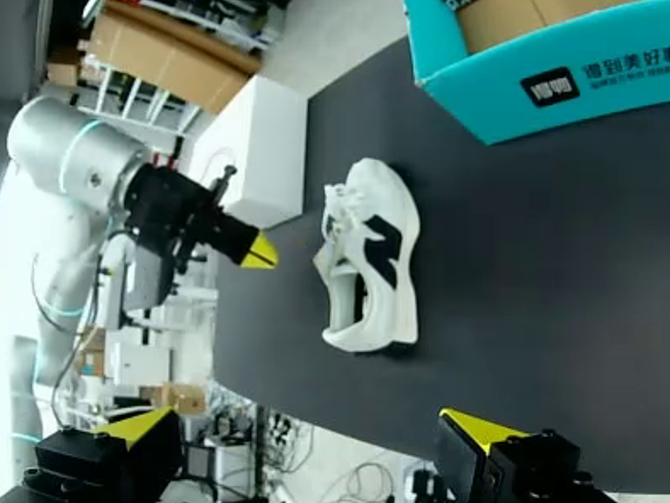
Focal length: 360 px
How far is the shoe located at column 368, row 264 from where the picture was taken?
About 0.450m.
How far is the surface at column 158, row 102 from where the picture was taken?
About 4.398m.
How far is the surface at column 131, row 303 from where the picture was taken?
About 2.141m.
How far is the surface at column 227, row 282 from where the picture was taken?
About 0.956m.
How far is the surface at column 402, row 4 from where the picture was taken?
About 1.852m.
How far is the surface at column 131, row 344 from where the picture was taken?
About 3.444m.
